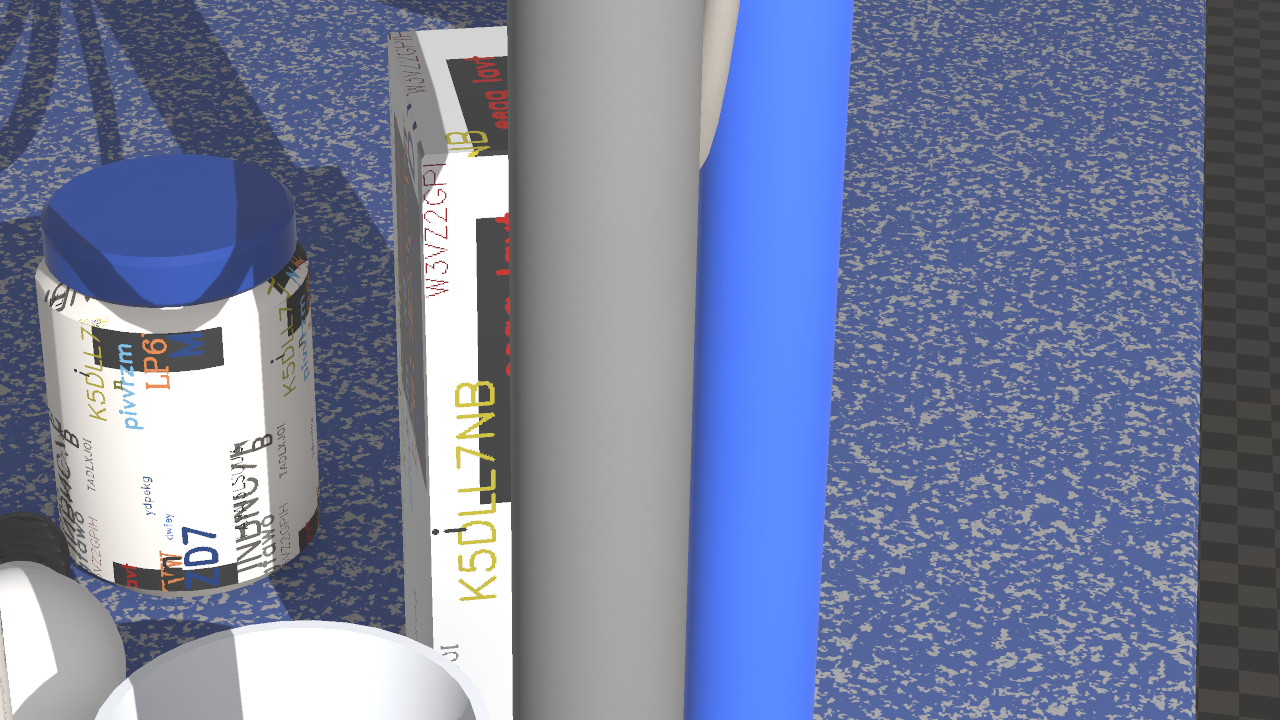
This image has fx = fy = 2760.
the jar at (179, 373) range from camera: 73.5 cm.
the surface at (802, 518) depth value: 56.5 cm.
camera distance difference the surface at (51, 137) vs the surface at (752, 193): 51.9 cm.
